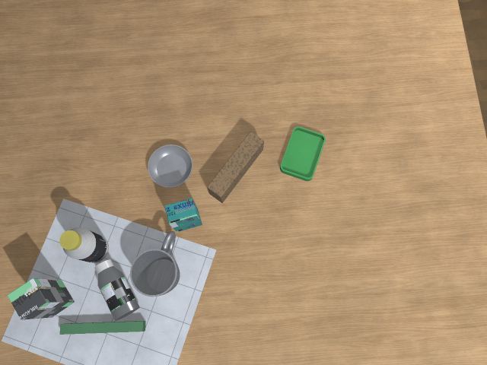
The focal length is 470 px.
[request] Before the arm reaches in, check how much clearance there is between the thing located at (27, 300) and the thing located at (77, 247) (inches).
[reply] 2
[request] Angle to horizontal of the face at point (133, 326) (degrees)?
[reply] 0
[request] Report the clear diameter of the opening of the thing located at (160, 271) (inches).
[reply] 3
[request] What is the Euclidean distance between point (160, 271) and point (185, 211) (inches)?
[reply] 5
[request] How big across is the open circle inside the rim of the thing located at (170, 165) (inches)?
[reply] 3
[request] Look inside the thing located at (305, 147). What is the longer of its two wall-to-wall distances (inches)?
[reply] 3
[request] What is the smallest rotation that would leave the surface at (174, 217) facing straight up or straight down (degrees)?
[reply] 1
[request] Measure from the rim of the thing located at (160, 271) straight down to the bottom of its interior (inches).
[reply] 3
